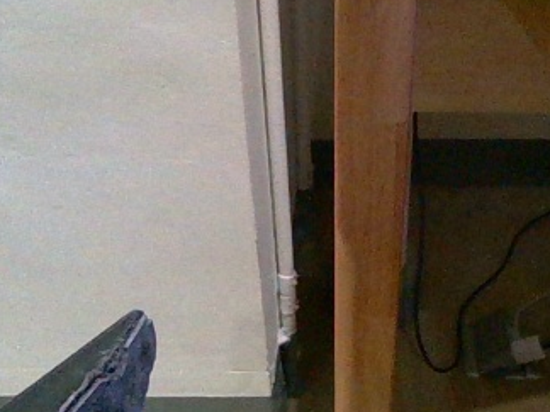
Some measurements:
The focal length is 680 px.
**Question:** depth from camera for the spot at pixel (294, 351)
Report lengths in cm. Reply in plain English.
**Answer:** 97.5 centimetres, roughly.

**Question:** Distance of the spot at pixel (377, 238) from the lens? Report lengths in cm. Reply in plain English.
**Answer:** Roughly 37.5 centimetres from the viewpoint.

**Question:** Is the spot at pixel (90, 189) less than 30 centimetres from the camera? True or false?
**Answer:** False

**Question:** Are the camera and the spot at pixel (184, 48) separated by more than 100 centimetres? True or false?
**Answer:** False

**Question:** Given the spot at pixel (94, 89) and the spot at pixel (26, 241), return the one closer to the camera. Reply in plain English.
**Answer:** Looks like the spot at pixel (94, 89).

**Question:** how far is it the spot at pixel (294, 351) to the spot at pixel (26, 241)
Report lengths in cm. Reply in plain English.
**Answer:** Around 39.5 centimetres.

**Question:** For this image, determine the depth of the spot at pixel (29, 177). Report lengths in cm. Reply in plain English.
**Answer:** Estimated at 73.3 centimetres.

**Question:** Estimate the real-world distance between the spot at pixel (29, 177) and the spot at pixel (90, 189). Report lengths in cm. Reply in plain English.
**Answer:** ~6.1 centimetres

